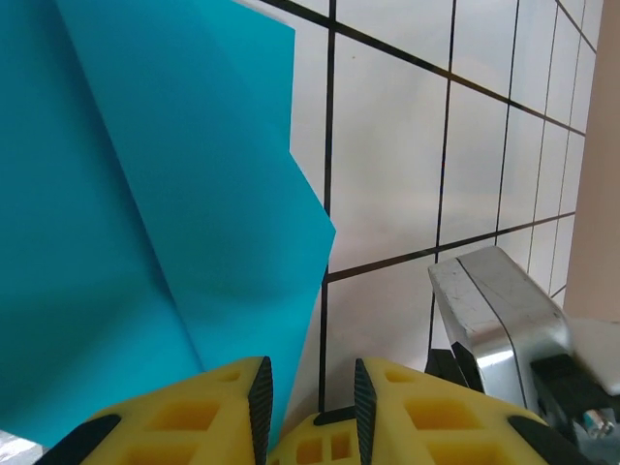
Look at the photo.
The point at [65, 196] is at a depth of 90 millimeters.
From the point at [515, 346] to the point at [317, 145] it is 96 millimeters.
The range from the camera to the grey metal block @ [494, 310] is 97 millimeters.
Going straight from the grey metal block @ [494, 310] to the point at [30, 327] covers 112 millimeters.
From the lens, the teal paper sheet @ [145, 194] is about 102 millimeters away.
